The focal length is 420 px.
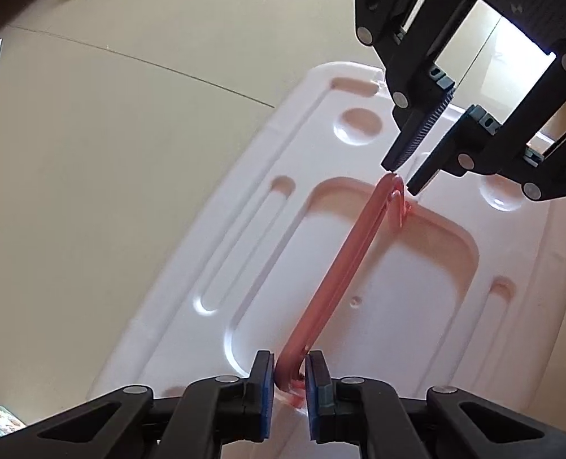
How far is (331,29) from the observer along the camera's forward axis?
22.11 inches

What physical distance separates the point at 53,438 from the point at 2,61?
947 mm

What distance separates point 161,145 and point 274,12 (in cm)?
29.7

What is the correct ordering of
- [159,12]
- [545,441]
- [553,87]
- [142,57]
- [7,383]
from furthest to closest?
[159,12], [142,57], [7,383], [553,87], [545,441]

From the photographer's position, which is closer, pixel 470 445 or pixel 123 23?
pixel 470 445

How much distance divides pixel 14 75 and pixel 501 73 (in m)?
0.839

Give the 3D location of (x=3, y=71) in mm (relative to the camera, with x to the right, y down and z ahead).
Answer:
(-578, -340, 685)

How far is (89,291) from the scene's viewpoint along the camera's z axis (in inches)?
16.10

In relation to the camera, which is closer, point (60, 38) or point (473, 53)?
point (473, 53)

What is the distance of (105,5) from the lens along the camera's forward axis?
0.724 metres

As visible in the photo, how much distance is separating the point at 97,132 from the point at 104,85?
103 mm

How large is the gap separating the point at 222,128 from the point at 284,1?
295mm

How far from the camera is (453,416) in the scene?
0.246ft

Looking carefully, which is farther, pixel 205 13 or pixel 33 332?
pixel 205 13

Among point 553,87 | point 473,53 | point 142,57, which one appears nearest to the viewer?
point 553,87

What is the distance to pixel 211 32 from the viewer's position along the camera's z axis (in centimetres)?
59.8

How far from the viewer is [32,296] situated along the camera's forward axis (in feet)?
1.365

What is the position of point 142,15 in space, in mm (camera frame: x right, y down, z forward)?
(-256, -396, 668)

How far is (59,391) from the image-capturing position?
1.176ft

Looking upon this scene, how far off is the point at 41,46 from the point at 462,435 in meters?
0.921

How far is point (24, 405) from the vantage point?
0.354 meters

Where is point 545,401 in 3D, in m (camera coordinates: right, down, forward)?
(0.232, 0.148, 0.293)

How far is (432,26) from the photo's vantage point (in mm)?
122
